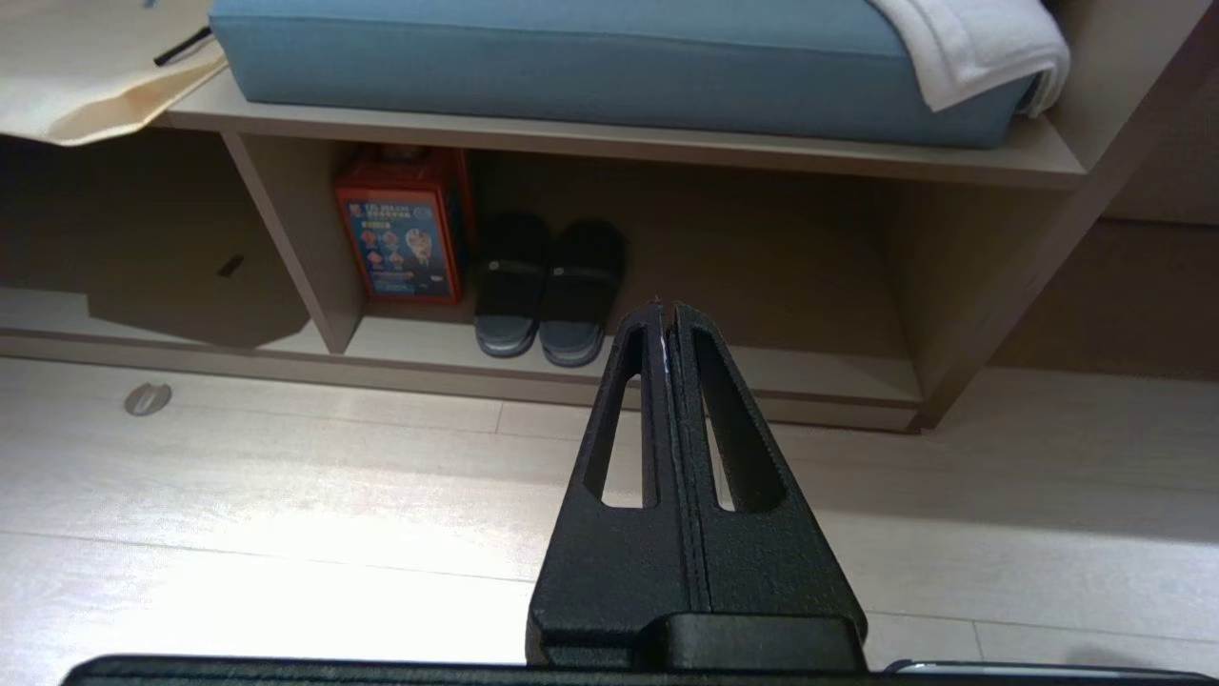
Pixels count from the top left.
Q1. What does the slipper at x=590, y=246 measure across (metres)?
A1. ~0.098m

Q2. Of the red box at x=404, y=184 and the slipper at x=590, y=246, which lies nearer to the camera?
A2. the red box

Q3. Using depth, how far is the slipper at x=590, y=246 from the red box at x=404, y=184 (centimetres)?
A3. ~28.5cm

